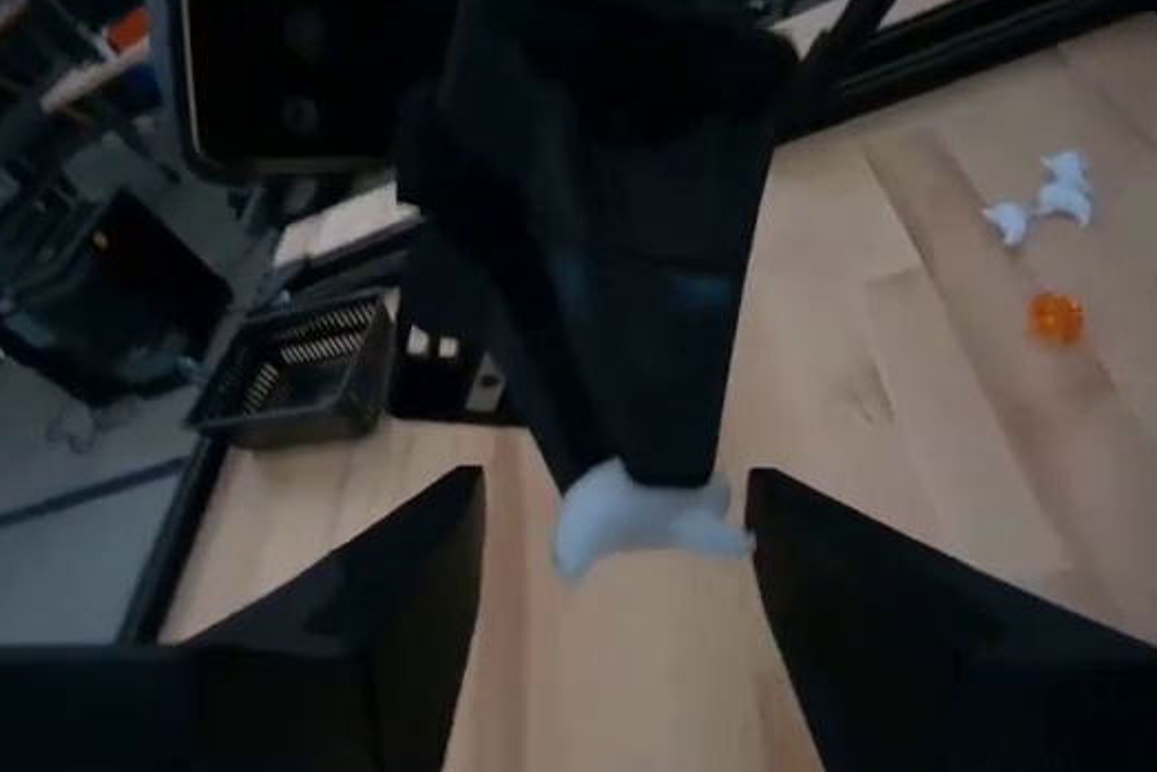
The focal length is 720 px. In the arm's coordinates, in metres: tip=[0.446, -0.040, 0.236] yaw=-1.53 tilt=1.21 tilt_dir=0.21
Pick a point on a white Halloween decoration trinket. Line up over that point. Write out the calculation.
White Halloween decoration trinket: pixel (642, 520)
Where the gripper would land: (633, 504)
Offset right in the image ≈ 0.005 m
Offset up in the image ≈ -0.010 m
Image right, in the arm's axes = (cos(yaw), sin(yaw)) = (cos(-1.53), sin(-1.53)) = (0.041, -0.999)
Image up, in the arm's axes = (-sin(yaw), cos(yaw)) = (0.999, 0.041)
Move = offset right × image right + offset up × image up = 0.005 × (0.041, -0.999) + (-0.010) × (0.999, 0.041) = (-0.010, -0.005) m
Goal = tip + move = (0.446, -0.040) + (-0.010, -0.005) = (0.436, -0.045) m
Length of the move = √((-0.010)² + (-0.005)²) = 0.011 m
Lined up already (within 0.02 m)? 0.011 < 0.02, so yes
